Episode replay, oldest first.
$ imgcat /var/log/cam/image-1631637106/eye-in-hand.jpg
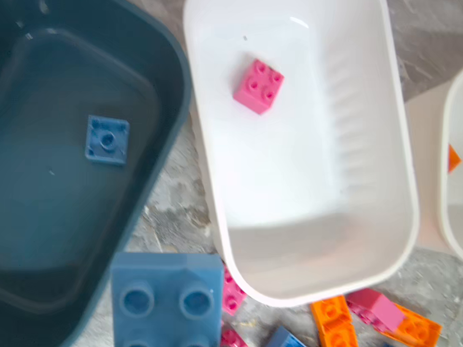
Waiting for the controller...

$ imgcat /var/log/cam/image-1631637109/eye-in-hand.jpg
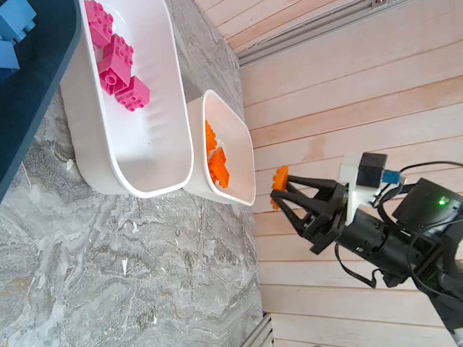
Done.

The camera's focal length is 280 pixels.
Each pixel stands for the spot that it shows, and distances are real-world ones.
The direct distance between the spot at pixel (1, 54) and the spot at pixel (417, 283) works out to 21 inches.
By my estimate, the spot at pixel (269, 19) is 32 inches from the camera.
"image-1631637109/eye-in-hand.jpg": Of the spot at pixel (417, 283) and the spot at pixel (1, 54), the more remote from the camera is the spot at pixel (417, 283).
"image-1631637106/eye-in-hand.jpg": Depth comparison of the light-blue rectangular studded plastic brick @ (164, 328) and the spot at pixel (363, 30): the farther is the spot at pixel (363, 30).
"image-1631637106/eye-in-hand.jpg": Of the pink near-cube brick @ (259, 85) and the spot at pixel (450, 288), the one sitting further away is the spot at pixel (450, 288).
